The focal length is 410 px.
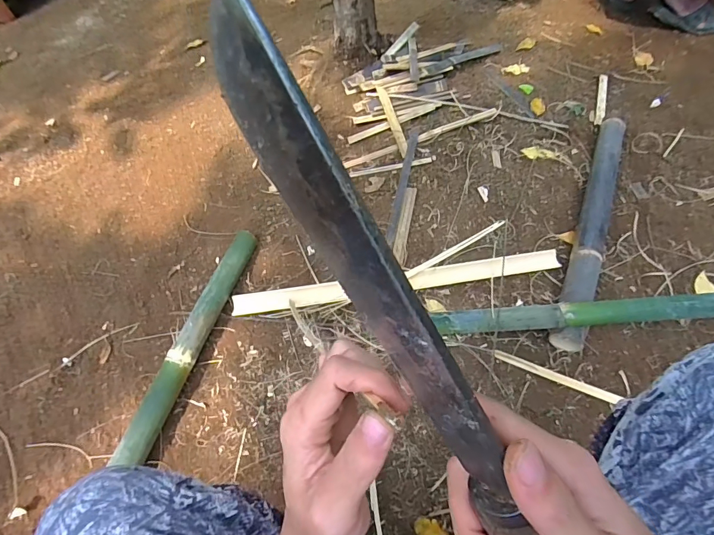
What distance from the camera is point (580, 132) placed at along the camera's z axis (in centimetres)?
118.7

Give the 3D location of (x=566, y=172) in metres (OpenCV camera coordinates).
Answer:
(0.563, -0.257, 1.100)

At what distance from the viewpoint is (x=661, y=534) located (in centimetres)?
34.1

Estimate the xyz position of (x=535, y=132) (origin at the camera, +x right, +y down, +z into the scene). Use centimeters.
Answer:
(51.8, -39.1, 118.4)

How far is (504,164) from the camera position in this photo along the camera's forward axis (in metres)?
1.103

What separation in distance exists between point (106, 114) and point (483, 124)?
130.4cm

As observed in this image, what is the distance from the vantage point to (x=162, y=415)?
30.94 inches

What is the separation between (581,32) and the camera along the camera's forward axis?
153.3 centimetres

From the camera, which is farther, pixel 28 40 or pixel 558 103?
pixel 28 40

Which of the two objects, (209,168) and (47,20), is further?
(47,20)

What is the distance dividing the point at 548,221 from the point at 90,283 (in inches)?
45.54

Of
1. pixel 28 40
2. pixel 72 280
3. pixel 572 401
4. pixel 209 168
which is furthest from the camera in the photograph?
pixel 28 40

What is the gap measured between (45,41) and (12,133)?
698 millimetres

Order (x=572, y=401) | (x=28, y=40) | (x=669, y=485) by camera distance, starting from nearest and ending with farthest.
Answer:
(x=669, y=485)
(x=572, y=401)
(x=28, y=40)

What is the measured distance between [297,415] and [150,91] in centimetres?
166.7

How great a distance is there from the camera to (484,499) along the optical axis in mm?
188

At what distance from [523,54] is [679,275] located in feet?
2.997

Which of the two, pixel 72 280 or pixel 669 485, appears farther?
pixel 72 280

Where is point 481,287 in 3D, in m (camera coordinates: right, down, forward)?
(0.280, 0.045, 0.921)

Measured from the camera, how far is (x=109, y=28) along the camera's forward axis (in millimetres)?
1884

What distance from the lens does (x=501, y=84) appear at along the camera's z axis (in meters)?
1.288

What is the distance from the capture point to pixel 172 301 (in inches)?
38.48

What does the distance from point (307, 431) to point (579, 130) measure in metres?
1.280
